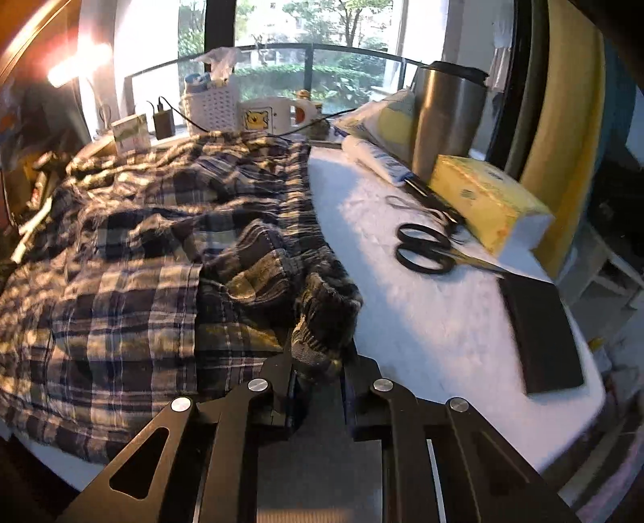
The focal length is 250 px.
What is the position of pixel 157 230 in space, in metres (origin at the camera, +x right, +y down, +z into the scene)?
(-0.119, -0.034, 0.153)

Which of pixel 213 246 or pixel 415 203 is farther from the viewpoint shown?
pixel 415 203

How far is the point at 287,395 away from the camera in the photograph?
74mm

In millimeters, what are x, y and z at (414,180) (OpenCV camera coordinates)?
(106, -108, 249)

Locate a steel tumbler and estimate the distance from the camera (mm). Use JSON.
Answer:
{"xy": [447, 117], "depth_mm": 212}

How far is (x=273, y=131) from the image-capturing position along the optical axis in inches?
14.87

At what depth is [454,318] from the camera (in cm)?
14.3

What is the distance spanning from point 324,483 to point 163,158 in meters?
0.437

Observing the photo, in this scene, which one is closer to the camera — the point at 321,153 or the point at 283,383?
the point at 283,383

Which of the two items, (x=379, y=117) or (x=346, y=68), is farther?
(x=346, y=68)

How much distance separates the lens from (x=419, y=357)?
12.6 centimetres

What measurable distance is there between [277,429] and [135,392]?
0.256 feet

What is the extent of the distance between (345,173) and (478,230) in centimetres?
16.7

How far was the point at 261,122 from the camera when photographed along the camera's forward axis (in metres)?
0.365

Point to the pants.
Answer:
[141, 258]

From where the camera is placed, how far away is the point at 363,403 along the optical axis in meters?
0.072

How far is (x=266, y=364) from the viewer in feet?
0.295

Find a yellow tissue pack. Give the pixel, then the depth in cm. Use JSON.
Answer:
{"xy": [483, 201], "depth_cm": 18.3}

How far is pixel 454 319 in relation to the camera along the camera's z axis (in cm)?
14.2

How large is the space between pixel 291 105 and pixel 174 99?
74.02 inches
